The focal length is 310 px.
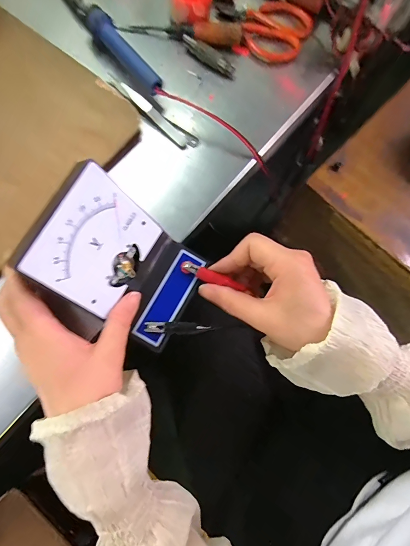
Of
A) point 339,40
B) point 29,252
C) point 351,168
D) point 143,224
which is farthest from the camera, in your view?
point 351,168

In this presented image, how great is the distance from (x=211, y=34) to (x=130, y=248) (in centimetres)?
27.6

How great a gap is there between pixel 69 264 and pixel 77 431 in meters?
0.116

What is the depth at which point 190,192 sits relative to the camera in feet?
1.049

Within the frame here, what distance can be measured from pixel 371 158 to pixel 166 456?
0.532 metres

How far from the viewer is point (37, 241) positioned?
20.2cm

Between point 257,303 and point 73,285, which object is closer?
point 73,285

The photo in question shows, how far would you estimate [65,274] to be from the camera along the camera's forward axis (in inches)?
8.52

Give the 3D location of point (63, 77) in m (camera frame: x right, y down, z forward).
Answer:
(-0.151, -0.202, 0.335)

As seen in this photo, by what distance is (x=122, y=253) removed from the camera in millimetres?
250

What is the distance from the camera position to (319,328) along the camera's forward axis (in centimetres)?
24.7

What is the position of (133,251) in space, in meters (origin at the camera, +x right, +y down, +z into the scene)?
(-0.061, -0.016, 0.256)

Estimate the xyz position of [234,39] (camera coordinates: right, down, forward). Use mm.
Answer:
(29, -254, 373)

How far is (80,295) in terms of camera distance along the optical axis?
226 millimetres

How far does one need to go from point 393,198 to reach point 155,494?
490 mm

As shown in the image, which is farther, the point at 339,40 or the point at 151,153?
the point at 339,40

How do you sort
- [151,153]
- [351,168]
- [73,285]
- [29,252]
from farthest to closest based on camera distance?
[351,168] → [151,153] → [73,285] → [29,252]

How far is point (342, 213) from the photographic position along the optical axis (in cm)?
47.0

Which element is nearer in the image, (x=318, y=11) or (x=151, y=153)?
(x=151, y=153)

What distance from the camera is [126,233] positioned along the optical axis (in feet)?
0.814

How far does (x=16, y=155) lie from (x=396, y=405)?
0.439m

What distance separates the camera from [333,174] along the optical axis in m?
0.482

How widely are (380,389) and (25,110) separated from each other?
0.444 meters
